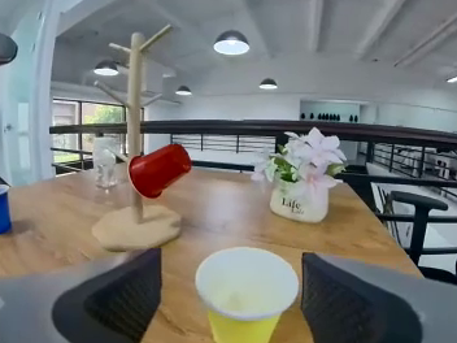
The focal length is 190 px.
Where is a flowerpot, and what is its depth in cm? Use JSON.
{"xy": [303, 203], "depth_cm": 36.5}
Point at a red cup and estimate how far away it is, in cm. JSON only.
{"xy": [153, 173], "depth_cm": 26.4}
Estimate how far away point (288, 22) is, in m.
4.10
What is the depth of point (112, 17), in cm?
310.8
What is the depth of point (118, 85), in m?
4.90
